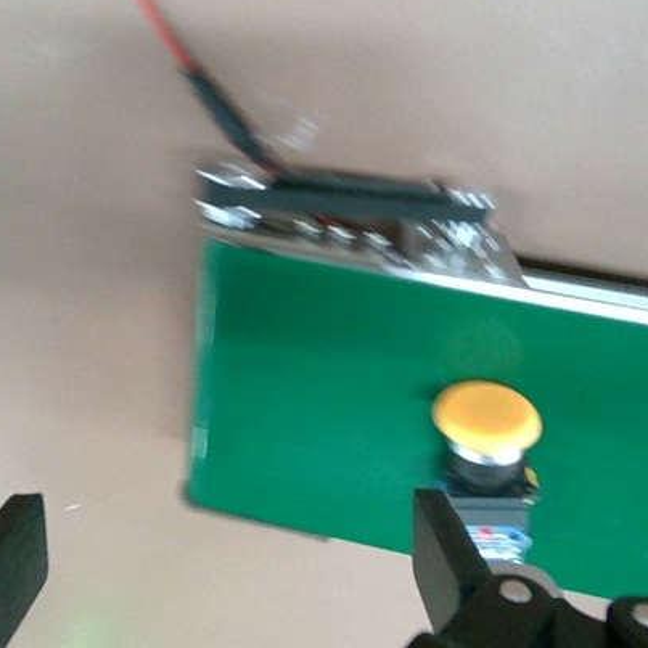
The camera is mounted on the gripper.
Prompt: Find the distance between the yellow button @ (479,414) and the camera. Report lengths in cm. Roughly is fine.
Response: 26 centimetres

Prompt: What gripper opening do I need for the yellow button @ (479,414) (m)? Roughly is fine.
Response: 0.03 metres

